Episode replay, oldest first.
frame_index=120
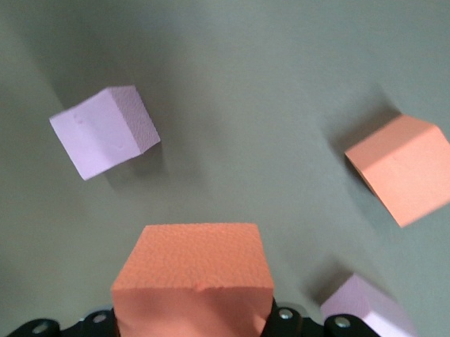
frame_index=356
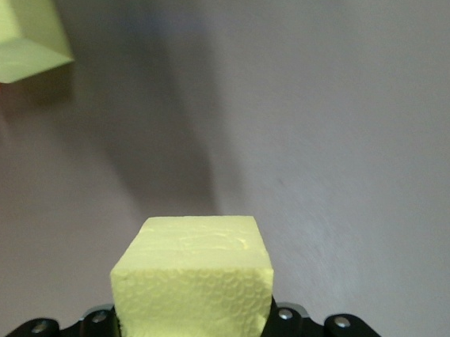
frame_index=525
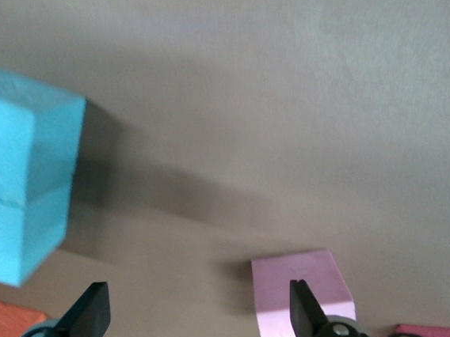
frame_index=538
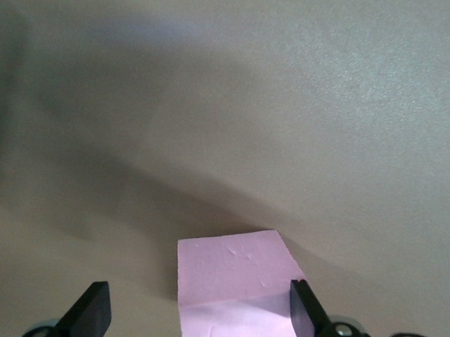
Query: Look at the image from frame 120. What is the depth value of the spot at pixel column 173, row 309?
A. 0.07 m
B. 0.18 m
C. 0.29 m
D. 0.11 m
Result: D.
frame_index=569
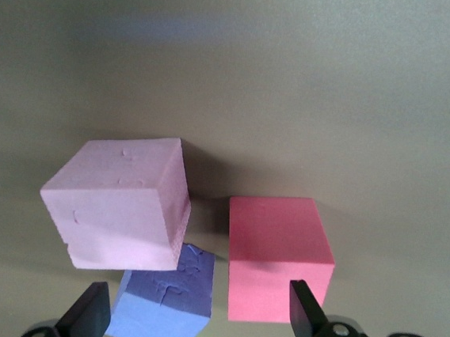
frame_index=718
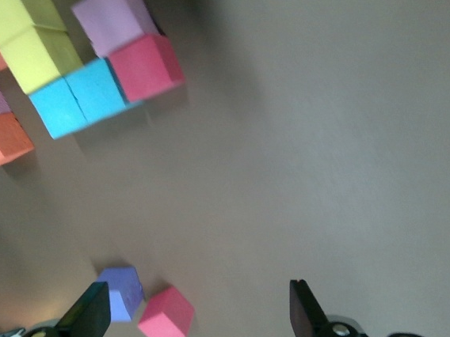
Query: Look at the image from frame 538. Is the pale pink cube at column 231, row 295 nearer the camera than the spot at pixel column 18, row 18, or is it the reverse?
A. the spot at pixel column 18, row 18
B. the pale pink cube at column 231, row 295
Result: B.
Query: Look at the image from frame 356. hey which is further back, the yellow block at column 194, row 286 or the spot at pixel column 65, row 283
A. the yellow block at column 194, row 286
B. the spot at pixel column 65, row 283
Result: B.
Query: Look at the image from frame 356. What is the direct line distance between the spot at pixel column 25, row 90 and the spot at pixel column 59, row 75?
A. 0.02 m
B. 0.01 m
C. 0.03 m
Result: C.
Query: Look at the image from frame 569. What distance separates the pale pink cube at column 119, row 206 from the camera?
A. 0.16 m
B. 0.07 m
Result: A.
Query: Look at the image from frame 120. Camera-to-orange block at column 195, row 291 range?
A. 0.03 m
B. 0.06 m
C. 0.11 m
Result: C.
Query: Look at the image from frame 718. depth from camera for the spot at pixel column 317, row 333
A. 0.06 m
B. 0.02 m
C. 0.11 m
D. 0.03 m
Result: C.
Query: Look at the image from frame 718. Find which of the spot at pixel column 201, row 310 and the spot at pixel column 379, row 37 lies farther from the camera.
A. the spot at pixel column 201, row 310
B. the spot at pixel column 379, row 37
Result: A.
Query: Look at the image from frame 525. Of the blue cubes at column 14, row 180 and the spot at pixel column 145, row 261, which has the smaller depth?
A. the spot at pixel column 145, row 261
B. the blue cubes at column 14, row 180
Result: B.
